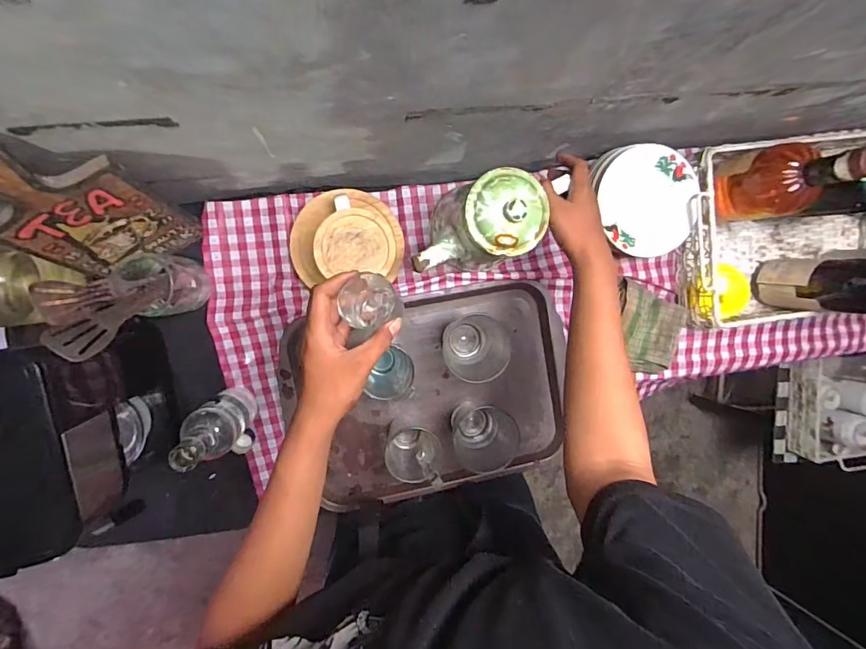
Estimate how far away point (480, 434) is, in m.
0.650
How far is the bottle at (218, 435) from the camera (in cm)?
56.7
